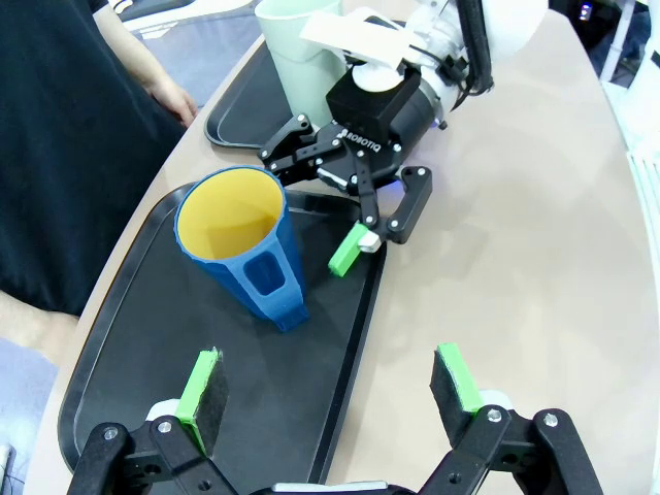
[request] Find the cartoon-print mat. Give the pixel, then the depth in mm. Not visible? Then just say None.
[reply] None
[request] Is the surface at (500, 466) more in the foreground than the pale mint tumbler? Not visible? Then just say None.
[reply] Yes.
